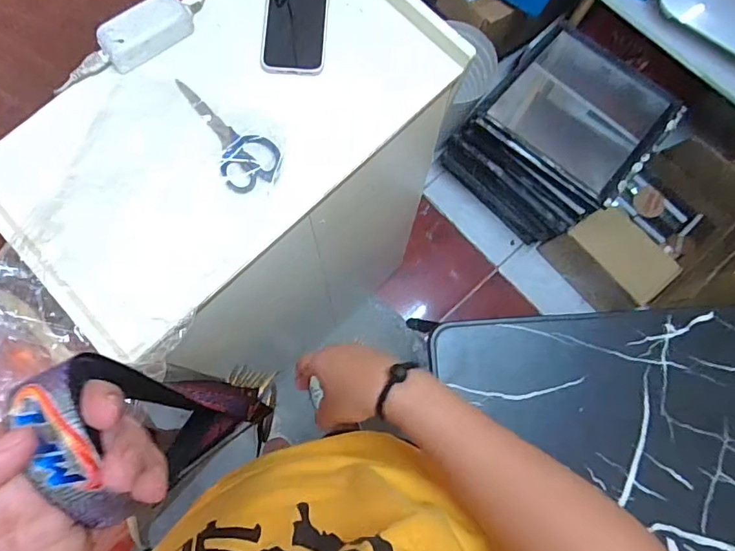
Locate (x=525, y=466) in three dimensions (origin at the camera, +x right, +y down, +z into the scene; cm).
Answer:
(11.3, 13.8, 37.5)

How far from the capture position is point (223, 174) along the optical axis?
0.531 m

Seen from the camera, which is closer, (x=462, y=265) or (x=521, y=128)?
(x=462, y=265)

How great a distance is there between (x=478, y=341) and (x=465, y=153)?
75.8 cm

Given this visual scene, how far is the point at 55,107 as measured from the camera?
539 mm

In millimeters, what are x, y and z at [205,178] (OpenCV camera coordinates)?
(-179, -107, 529)

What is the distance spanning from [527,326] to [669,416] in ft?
0.628

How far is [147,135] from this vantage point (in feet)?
1.721

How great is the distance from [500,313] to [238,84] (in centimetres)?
92.5

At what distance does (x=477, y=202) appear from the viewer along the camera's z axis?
139.1cm

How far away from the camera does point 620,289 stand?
1213mm

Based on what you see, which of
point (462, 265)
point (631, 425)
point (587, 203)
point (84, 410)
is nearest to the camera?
point (84, 410)

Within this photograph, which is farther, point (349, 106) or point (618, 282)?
point (618, 282)

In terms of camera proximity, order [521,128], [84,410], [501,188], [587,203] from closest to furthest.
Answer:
[84,410] < [587,203] < [501,188] < [521,128]

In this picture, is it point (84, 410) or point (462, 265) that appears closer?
point (84, 410)

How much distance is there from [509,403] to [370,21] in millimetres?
496

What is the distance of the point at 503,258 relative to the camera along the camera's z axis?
1427 millimetres

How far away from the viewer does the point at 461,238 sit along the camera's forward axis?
54.23 inches

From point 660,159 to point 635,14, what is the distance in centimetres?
34.4

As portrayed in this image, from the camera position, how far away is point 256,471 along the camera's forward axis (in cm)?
42.9

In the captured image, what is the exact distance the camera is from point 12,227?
48.0 centimetres

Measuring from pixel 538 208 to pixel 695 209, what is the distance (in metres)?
0.380

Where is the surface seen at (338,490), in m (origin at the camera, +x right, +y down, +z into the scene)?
(-0.023, 0.160, 0.373)
